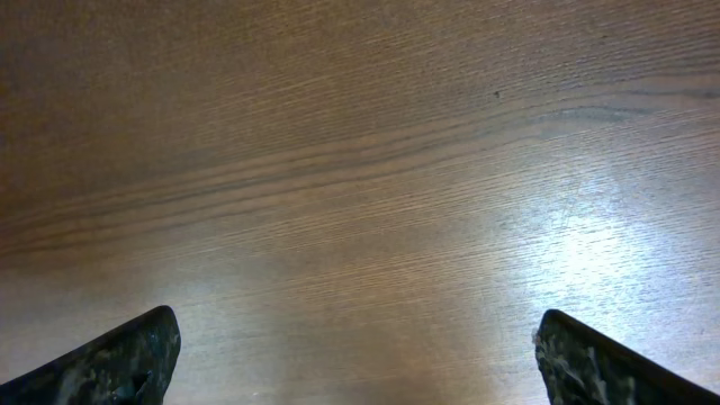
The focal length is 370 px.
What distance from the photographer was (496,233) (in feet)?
0.832

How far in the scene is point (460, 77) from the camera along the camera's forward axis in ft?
0.708

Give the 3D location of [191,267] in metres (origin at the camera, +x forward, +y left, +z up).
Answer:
(0.281, 0.127, -0.051)

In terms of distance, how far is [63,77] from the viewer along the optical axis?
0.230m

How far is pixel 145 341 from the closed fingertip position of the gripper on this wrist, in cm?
4.9

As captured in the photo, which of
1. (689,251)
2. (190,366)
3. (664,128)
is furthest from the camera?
(190,366)

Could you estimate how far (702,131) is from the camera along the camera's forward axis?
21.9cm

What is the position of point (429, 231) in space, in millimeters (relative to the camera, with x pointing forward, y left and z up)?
(256, -51, -21)

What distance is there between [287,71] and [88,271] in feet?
0.753

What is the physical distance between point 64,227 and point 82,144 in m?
0.073

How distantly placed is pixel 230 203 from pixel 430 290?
0.160 m

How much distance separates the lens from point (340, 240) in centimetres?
26.3

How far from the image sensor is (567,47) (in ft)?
0.676

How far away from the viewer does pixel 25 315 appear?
1.023ft

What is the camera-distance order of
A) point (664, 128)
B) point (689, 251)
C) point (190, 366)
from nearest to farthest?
1. point (664, 128)
2. point (689, 251)
3. point (190, 366)

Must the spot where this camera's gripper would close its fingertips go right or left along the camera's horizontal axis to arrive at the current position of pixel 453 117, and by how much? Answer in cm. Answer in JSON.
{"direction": "right", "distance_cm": 6.0}

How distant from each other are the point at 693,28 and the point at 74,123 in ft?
1.240

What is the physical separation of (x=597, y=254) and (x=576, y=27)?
6.01 inches

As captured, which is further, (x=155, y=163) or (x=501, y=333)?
(x=501, y=333)

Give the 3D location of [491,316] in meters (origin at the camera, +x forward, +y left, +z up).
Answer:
(0.282, -0.104, -0.090)

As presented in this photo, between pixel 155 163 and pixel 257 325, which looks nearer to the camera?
pixel 155 163

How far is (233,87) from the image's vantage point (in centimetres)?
22.6

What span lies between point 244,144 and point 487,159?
0.519 ft

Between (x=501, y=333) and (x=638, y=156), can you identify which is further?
(x=501, y=333)

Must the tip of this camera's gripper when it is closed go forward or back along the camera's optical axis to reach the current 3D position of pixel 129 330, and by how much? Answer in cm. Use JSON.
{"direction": "back", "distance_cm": 1.7}

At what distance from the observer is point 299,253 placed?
27.0 centimetres

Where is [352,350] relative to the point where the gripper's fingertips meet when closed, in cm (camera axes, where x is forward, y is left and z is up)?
(20.9, 0.3, -9.0)
